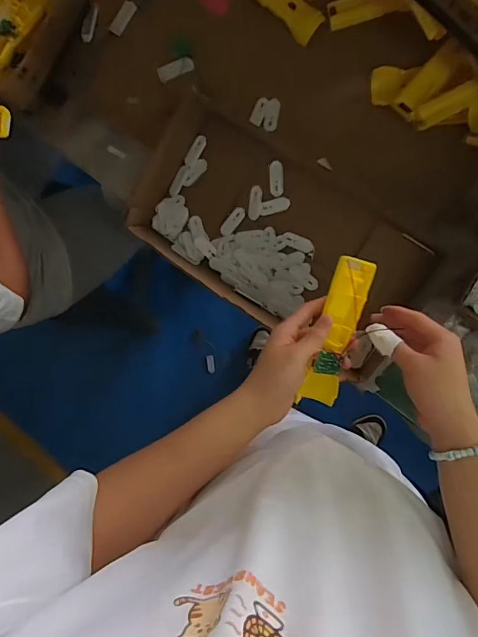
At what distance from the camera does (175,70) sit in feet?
2.25

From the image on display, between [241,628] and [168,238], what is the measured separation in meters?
0.58

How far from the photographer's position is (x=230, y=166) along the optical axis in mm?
657

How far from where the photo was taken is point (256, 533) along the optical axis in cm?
26.3

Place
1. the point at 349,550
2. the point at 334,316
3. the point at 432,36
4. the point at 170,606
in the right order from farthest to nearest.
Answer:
1. the point at 432,36
2. the point at 334,316
3. the point at 349,550
4. the point at 170,606

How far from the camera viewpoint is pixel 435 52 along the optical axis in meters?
0.61

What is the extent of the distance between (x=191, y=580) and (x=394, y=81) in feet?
2.24

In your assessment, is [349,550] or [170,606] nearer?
[170,606]

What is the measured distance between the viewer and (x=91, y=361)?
1567mm

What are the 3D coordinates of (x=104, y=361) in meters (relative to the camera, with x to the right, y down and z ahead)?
(-0.504, 0.163, 1.581)

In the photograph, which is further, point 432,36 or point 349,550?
point 432,36

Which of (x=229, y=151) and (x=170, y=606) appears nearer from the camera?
(x=170, y=606)

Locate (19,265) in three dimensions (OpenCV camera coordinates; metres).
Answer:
(-0.385, -0.092, 0.745)

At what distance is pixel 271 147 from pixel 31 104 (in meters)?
0.40

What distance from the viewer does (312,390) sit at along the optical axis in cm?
45.8

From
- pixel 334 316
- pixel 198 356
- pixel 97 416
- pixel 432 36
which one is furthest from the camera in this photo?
pixel 97 416

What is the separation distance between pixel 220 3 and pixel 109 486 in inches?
28.05

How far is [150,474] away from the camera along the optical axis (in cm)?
37.2

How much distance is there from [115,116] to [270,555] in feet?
2.26

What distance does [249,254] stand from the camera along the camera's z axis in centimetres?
65.1

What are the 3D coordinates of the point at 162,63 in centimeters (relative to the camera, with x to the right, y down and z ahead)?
(-12.2, -40.7, 69.0)

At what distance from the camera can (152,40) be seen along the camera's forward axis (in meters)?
0.69

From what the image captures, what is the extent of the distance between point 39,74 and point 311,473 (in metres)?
0.71
